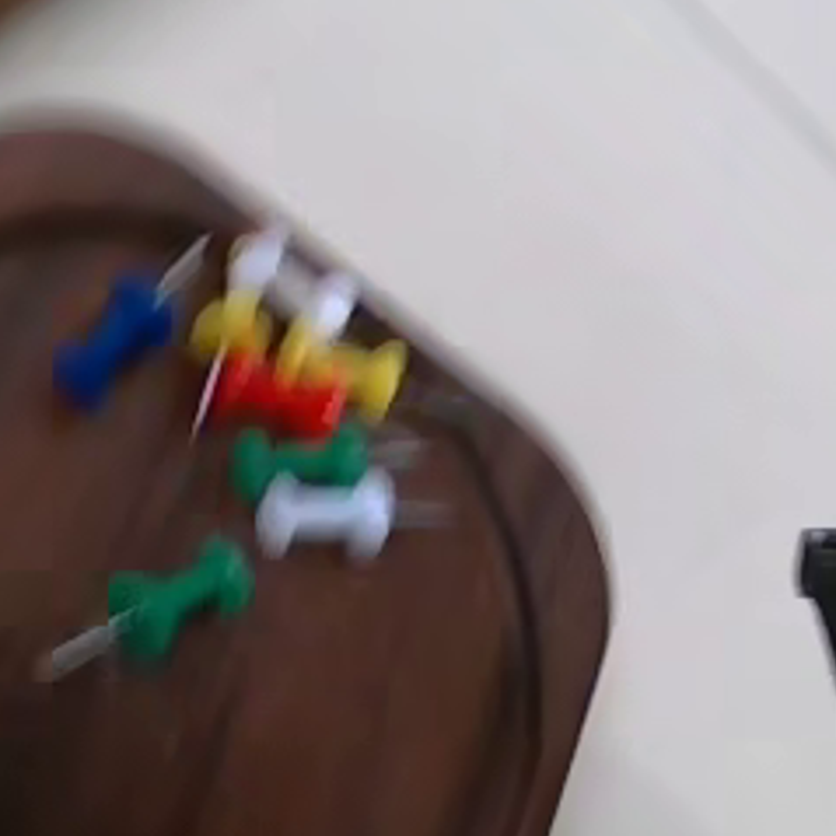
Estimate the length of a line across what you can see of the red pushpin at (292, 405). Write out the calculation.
True size ≈ 1.4 cm
Opposite edges: (216, 383), (340, 419)
Apparent size = sqrt((340 - 216)^2 + (419 - 383)^2) = 129 px
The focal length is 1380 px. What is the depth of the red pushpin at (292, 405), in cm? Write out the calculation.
Distance = focal length * true size / apparent size = 1380 * 1.4 / 129 = 15.0 cm
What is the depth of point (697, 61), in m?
0.238
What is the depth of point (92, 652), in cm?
13.1
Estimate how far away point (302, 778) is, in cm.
13.7
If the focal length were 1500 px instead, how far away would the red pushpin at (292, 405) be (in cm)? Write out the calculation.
Distance = focal length * true size / apparent size = 1500 * 1.4 / 129 = 16.3 cm
